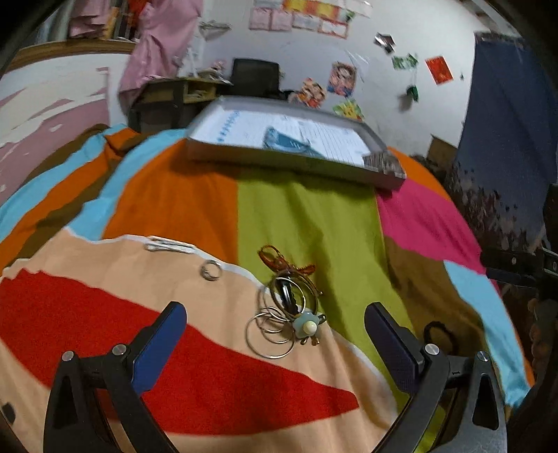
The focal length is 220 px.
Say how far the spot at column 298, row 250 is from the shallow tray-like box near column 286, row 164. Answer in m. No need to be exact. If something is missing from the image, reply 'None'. 0.12
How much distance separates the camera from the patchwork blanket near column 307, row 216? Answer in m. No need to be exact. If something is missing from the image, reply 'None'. 0.26
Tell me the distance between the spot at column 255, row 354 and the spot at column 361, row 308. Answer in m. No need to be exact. 0.12
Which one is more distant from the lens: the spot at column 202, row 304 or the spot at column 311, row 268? spot at column 311, row 268
